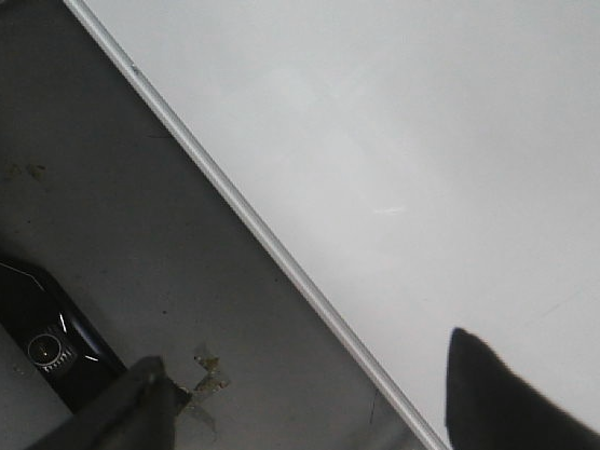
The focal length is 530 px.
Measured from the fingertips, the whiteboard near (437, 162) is 0.261 m away.
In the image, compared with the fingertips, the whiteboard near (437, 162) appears higher.
